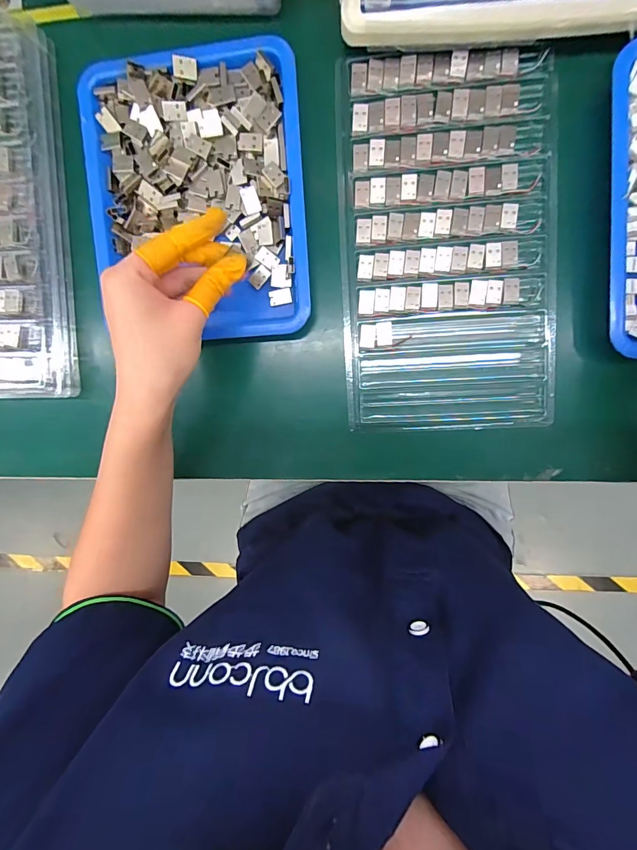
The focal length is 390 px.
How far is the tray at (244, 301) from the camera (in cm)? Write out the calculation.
Endpoints: (208, 43), (208, 340)
Physical size ≈ 23.7 cm
Size in pixels = 340 - 43 = 297 px
Distance from the camera = focal length × physical size / size in pixels = 390 × 23.7 / 297 = 31.1 cm
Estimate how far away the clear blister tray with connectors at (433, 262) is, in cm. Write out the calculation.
Endpoints: (445, 52), (455, 430)
Physical size ≈ 30.1 cm
Size in pixels = √((455 - 445)² + (430 - 52)²) = 378 px
Distance from the camera = focal length × physical size / size in pixels = 390 × 30.1 / 378 = 31.1 cm
